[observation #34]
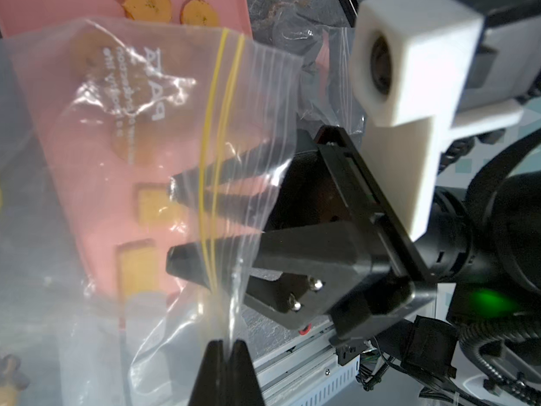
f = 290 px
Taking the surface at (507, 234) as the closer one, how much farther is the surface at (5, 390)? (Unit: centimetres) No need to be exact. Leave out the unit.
3
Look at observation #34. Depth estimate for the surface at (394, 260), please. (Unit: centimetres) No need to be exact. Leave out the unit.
13
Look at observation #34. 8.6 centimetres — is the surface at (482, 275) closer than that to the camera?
nope
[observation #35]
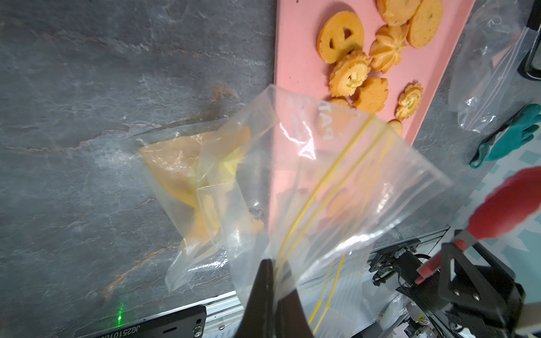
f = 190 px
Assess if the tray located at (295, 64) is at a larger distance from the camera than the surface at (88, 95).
yep
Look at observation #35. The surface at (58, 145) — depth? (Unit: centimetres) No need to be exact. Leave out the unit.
12
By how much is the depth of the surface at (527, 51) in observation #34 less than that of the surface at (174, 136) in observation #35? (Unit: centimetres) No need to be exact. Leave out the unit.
6
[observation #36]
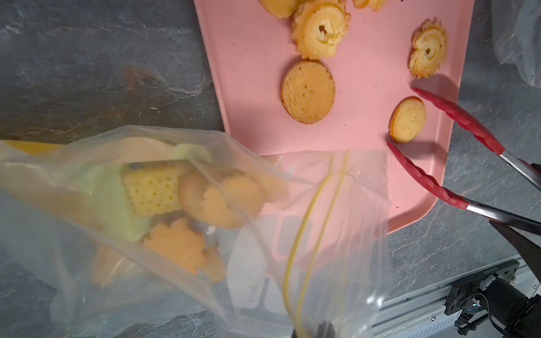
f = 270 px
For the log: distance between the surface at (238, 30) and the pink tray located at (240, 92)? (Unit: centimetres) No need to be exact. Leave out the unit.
3
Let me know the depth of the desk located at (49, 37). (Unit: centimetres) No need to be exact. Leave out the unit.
16
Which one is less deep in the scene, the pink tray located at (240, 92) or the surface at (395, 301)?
pink tray located at (240, 92)
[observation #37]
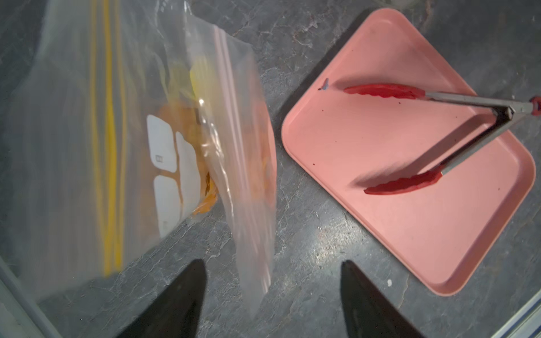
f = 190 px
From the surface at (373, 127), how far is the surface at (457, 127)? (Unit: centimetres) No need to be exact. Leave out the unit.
12
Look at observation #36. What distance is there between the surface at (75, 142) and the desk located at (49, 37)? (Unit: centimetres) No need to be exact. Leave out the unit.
5
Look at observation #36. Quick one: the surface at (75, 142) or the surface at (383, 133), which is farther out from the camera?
surface at (383, 133)
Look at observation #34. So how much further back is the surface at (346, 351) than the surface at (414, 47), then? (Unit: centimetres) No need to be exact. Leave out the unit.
43
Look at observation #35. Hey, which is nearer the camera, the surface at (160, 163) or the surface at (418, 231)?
surface at (160, 163)
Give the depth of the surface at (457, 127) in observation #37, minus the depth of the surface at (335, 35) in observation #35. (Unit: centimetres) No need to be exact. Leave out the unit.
11
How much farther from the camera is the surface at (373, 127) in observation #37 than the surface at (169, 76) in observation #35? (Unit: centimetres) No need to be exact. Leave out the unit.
12
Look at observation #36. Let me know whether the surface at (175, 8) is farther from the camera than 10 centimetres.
yep
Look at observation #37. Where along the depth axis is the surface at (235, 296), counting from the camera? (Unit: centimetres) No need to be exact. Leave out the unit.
24
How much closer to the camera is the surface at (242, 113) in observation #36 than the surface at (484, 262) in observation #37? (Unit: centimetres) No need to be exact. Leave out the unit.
8
